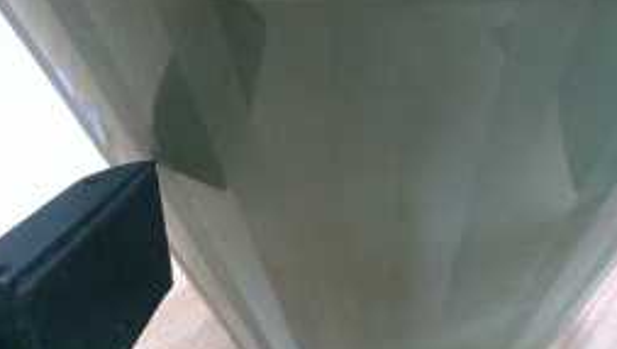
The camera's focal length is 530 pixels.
Q: Camera-to-surface at (89, 247) range, in m? Tell me briefly.
A: I'd estimate 0.077 meters.
Q: which is deeper the surface at (425, 233) or the surface at (362, 57)
Tell me briefly.
A: The surface at (425, 233), I'd say.
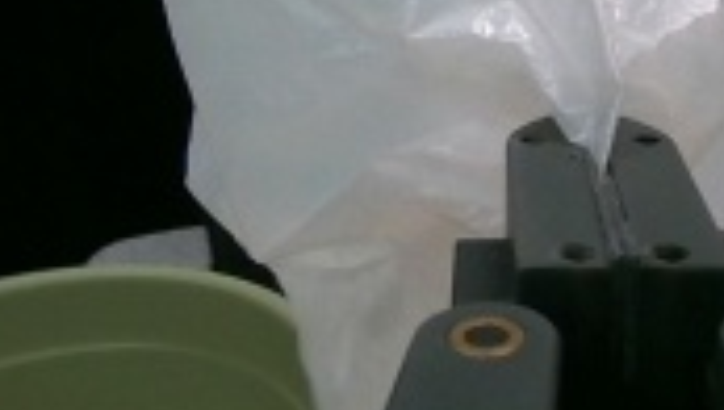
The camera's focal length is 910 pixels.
Q: Camera-to-surface at (311, 56) range, in m? Tell me briefly.
A: I'd estimate 0.151 meters.
Q: which is deeper the surface at (650, 386) or the surface at (115, 278)
Tell me briefly.
A: The surface at (115, 278), I'd say.
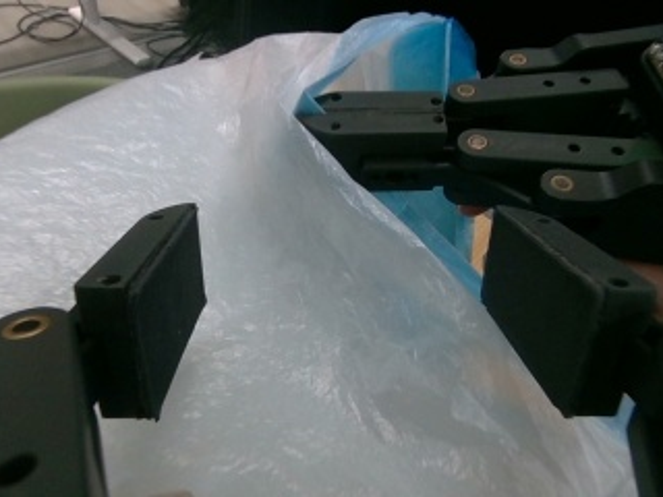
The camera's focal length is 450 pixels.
Q: Camera-to-surface at (624, 201) range, in m? Tell me briefly.
A: I'd estimate 0.102 meters.
Q: which is deeper the surface at (162, 52) or the surface at (473, 137)
Tell me briefly.
A: The surface at (162, 52), I'd say.
